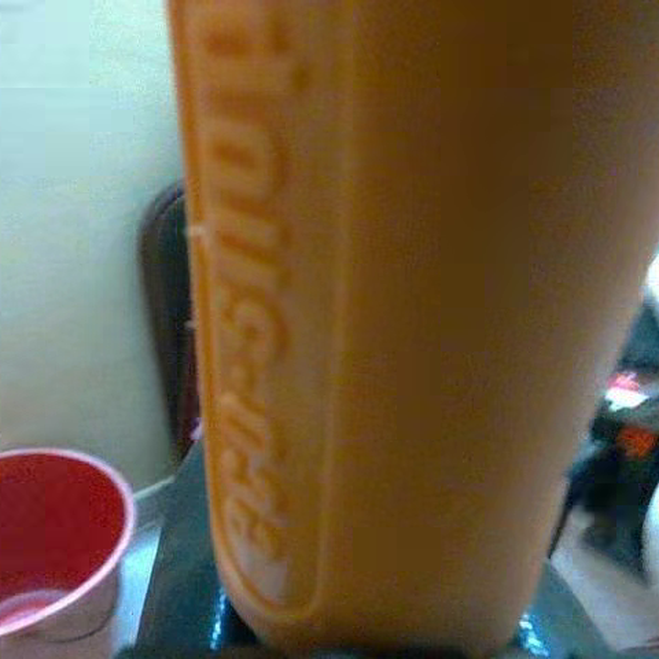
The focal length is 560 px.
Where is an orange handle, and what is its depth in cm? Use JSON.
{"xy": [402, 316], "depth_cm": 4.6}
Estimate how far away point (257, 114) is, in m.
0.045
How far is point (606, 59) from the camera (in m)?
0.038
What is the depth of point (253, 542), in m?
0.064
